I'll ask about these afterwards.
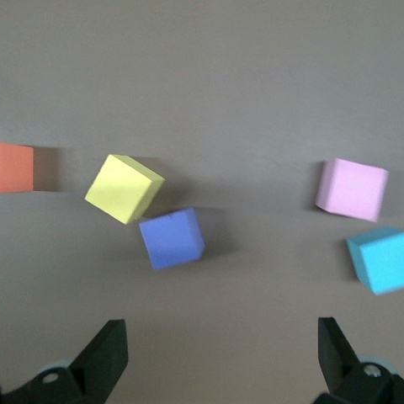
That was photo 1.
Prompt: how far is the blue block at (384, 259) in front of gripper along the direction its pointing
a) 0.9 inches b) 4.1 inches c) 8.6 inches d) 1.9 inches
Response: c

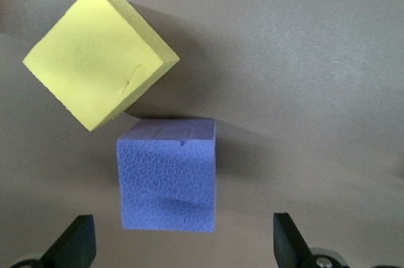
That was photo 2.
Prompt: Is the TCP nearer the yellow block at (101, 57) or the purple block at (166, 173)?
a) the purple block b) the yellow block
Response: a

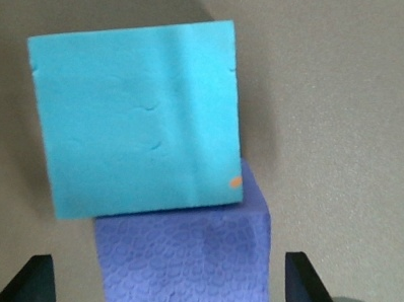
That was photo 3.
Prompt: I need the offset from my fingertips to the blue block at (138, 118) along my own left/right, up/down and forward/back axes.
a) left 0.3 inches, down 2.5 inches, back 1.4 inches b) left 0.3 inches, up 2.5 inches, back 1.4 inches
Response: b

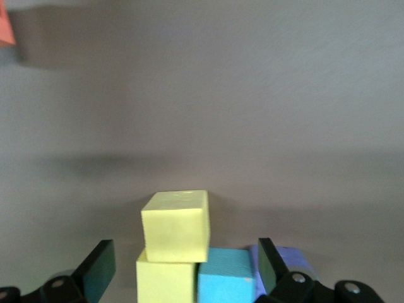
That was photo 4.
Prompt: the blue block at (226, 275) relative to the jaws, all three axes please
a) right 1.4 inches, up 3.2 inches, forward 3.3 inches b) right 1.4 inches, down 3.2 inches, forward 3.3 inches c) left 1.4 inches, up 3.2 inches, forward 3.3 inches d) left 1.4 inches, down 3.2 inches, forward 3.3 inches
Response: b

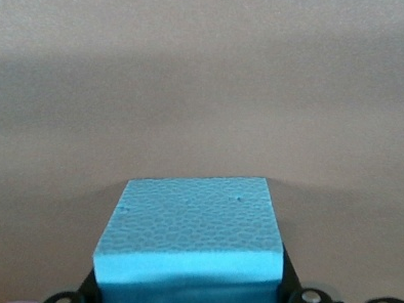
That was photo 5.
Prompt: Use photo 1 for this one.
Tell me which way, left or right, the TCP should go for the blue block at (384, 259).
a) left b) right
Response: b

